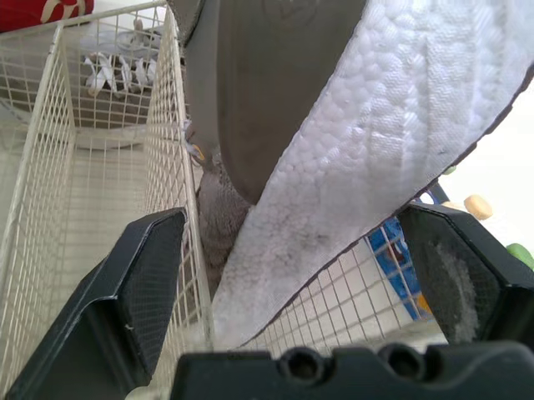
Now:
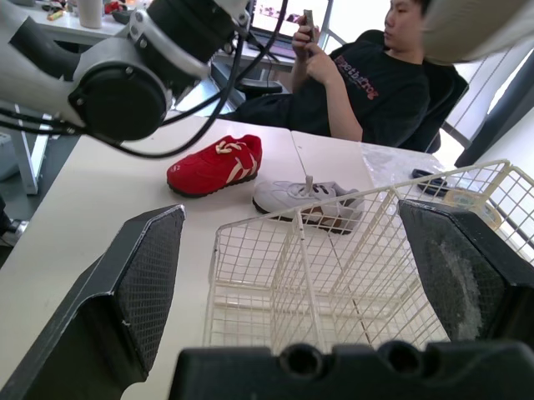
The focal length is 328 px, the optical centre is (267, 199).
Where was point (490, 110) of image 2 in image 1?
out of view
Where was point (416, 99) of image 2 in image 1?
out of view
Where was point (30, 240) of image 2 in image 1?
out of view
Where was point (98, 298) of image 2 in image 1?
on the gripper
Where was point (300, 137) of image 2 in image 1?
out of view
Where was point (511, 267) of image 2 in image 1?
on the gripper
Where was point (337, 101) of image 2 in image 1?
out of view
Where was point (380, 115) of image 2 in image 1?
out of view
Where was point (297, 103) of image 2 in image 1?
out of view
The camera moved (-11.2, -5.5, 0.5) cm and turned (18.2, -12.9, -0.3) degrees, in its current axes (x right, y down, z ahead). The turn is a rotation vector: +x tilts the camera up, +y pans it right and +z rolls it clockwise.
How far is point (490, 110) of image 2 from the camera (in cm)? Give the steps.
Match in image 1: out of view, so can't triangulate
Depth by eye ≈ 92.9 cm
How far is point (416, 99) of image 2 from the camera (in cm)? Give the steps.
Match in image 1: out of view, so can't triangulate
Depth by eye ≈ 91.3 cm
